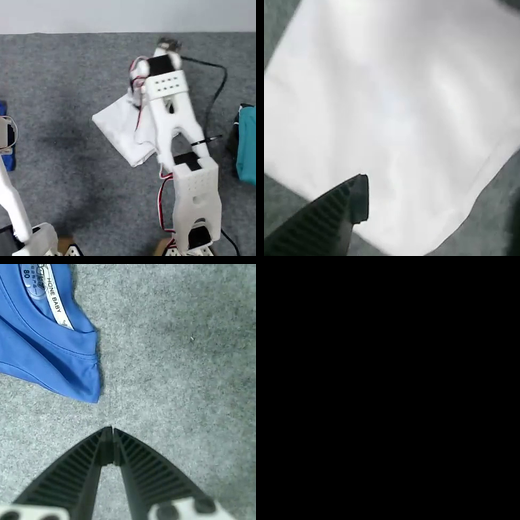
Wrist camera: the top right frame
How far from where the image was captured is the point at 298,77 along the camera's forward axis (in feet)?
0.640

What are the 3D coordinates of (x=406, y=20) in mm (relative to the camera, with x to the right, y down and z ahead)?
(8, -63, 179)

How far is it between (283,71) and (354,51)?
48mm

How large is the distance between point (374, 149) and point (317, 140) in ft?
0.128

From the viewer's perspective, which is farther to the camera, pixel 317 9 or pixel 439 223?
pixel 439 223

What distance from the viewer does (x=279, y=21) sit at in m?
0.187

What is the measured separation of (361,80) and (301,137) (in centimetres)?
5.8

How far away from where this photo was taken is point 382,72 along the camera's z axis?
18.9 cm

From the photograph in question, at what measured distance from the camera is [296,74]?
19.5cm

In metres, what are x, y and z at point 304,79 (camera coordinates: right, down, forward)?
(-0.056, -0.031, 0.195)

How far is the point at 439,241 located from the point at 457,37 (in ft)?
0.459

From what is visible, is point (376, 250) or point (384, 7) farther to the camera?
point (376, 250)

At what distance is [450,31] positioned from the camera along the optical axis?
0.178 meters

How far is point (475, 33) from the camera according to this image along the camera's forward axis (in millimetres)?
177

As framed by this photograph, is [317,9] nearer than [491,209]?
Yes

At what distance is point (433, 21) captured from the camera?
0.178m

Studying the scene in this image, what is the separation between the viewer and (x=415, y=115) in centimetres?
19.3

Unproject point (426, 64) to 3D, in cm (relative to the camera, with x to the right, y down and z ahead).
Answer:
(2.1, -3.8, 18.4)

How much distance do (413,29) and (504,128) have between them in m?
0.081

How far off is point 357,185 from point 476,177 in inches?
4.10

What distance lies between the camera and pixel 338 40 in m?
0.186
